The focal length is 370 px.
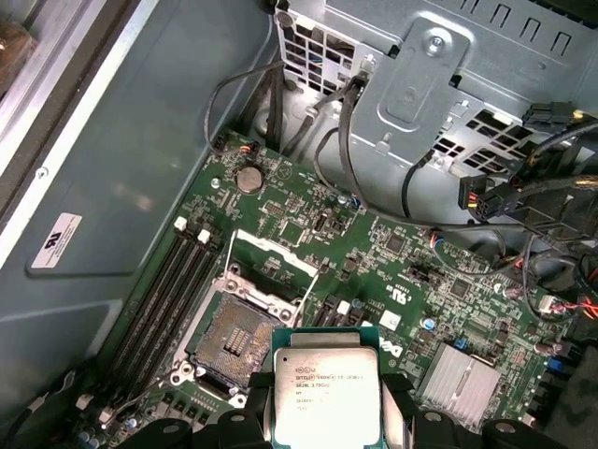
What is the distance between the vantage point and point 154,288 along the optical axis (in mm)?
286

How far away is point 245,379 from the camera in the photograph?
276mm

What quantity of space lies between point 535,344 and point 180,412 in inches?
10.61

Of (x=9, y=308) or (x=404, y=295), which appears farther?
(x=404, y=295)

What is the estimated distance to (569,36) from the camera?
0.692 ft

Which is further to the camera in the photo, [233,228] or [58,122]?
[233,228]

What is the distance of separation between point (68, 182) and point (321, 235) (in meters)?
0.173

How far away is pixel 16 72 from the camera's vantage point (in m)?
0.334

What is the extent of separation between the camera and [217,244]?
0.897ft

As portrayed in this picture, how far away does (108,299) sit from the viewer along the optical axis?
10.42 inches

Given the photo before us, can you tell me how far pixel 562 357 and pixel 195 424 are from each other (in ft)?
0.891

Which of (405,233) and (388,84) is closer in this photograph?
(388,84)

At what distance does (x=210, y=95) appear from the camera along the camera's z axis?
25.5cm

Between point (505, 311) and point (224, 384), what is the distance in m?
0.219

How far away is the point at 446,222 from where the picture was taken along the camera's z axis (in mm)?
296

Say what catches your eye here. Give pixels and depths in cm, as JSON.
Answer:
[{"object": "finned heatsink", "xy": [458, 383], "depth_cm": 26.5}, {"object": "cpu cover", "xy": [290, 258], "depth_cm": 28.5}]

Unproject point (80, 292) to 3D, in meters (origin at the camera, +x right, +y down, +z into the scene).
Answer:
(-0.135, 0.039, 0.226)

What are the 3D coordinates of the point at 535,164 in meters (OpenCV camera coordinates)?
(0.137, -0.038, 0.212)
